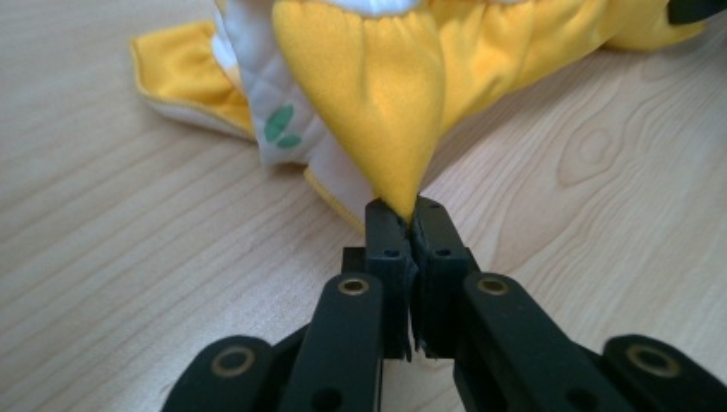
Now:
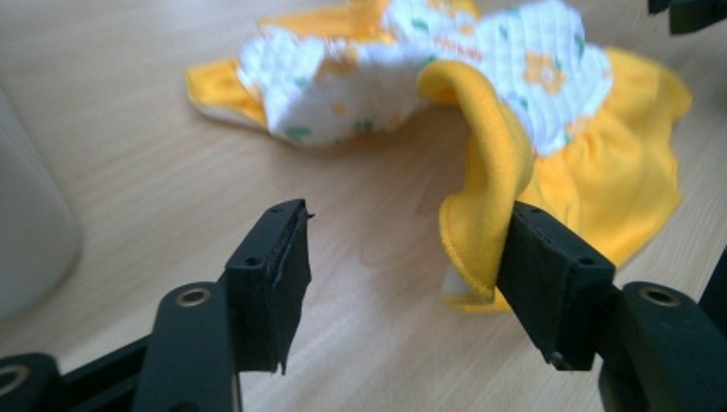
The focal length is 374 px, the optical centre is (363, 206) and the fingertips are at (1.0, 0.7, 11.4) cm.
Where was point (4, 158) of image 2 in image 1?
out of view
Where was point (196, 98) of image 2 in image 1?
[149, 89]
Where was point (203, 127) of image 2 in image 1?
[166, 137]
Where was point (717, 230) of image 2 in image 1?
out of view
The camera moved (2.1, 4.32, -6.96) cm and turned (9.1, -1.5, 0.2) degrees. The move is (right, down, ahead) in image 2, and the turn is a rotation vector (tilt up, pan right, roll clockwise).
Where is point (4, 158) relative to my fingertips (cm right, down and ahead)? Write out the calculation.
In image 1: out of view, so can't triangulate
Depth by eye ≈ 12.2 cm
Right of the camera ≈ -11.9 cm
Down from the camera ≈ -1.6 cm
From the fingertips = (right, down, depth) - fingertips = (-11.9, -1.6, 12.2) - (1.0, 0.7, 11.4) = (-12.9, -2.3, 0.8) cm
Would the fingertips close on that exact spot? no
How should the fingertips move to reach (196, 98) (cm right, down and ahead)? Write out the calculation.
In image 1: (149, 89)
Lens distortion: small
With the camera's turn undone = (149, 89) rotated by (-9.1, 1.5, -0.2) degrees = (169, 153)
Parallax in y = 153 - 98 = 55 px
Pixels from centre = 153 - 206 = -53 px
Depth = (focal length × move down - pixels from centre × move ahead) / parallax = (374 × 4.32 - (-53) × (-6.96)) / 55 = (1615.68 - 368.88) / 55 = 1246.8 / 55 = 22.7 cm
Right of the camera ≈ -10.3 cm
Down from the camera ≈ -6.6 cm
From the fingertips = (right, down, depth) - fingertips = (-10.3, -6.6, 22.7) - (1.0, 0.7, 11.4) = (-11.3, -7.3, 11.3) cm
Would the fingertips close on that exact spot? no
